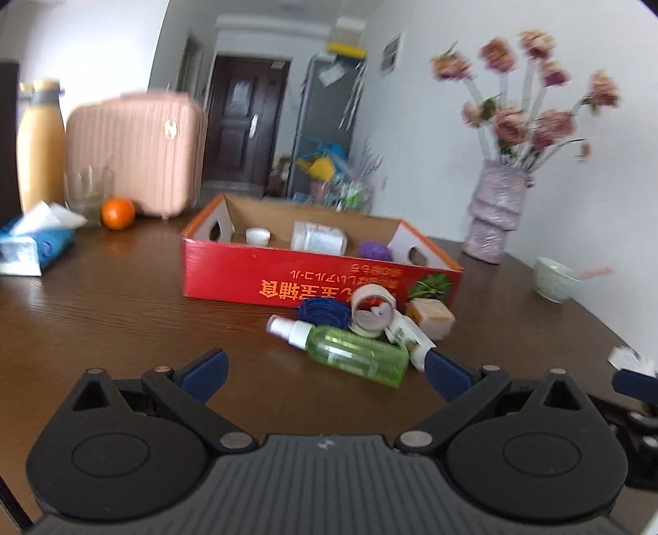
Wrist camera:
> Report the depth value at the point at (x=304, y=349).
26.8 centimetres
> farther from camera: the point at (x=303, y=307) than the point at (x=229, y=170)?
No
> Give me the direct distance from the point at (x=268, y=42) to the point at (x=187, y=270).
487.3 centimetres
